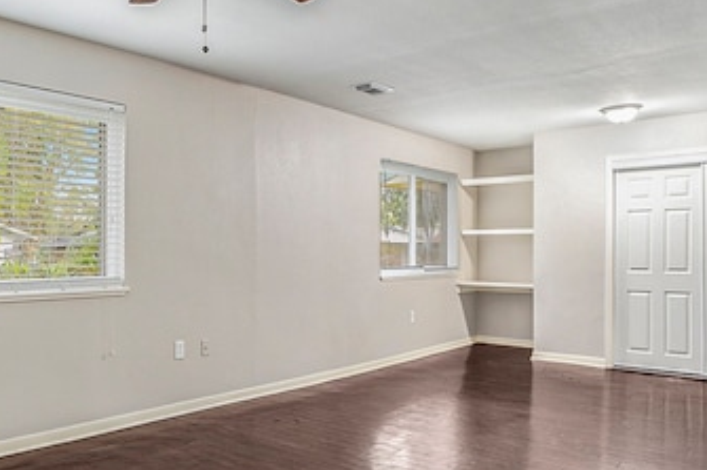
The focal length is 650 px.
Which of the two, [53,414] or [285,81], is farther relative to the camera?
[285,81]

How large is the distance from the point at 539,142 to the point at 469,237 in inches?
65.0

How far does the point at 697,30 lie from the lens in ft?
14.5

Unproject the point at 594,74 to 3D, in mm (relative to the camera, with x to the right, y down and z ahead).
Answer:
(1749, -1189, 5338)

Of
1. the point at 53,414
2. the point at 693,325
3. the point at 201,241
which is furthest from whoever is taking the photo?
the point at 693,325

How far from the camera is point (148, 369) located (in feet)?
14.3

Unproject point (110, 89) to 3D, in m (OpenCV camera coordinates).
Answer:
(-1.62, -0.97, 4.18)

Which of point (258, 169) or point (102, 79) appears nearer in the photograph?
point (102, 79)

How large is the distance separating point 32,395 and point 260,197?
2445 mm

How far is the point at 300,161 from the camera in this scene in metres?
5.87

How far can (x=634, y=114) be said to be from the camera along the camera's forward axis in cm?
647

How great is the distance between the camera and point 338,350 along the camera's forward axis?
6.24m

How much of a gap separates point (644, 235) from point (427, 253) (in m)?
2.28

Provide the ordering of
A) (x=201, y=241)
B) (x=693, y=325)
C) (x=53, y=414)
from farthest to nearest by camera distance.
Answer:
(x=693, y=325) → (x=201, y=241) → (x=53, y=414)

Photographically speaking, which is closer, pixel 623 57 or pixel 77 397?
pixel 77 397

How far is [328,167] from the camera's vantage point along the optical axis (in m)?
6.23

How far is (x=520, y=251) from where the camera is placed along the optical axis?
8603 mm

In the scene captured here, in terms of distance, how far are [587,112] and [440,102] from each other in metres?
1.50

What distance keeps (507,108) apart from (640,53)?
66.5 inches

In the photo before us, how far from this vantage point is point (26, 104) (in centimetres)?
371

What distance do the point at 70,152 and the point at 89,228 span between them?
508mm

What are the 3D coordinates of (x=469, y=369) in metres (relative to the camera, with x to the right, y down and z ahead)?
(1.13, 1.38, 6.84)

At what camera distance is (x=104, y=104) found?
13.6 ft
